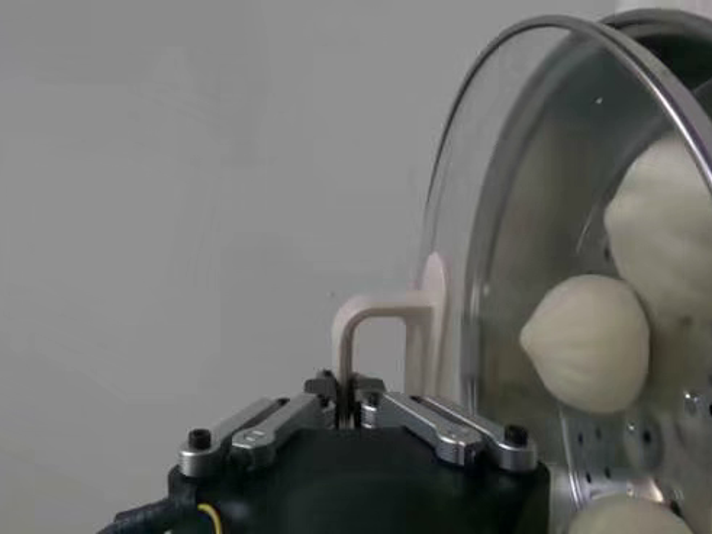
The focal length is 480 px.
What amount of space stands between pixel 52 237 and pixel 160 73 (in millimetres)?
230

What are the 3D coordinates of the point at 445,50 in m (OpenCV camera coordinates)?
(0.096, -0.233, 0.523)

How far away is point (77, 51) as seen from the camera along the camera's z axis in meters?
0.50

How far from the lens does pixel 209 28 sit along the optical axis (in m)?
0.51

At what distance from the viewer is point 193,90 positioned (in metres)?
0.52

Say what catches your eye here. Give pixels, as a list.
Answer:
- glass (588, 341)

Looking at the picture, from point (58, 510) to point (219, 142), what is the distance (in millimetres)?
530

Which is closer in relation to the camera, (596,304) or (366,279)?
(596,304)

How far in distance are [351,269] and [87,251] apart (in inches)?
12.32

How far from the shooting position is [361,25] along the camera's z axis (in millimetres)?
515

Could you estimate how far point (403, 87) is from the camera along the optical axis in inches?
20.76

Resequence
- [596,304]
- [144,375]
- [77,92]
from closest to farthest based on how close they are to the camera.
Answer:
[596,304]
[77,92]
[144,375]

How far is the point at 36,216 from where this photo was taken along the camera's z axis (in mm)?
530

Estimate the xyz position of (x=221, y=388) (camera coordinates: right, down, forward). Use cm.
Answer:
(-16.6, 14.9, 57.3)

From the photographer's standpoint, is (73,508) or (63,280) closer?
(63,280)

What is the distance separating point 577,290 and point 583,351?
3.5cm

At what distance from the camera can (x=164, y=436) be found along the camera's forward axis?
1.900 feet

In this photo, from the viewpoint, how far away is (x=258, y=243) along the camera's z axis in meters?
0.55
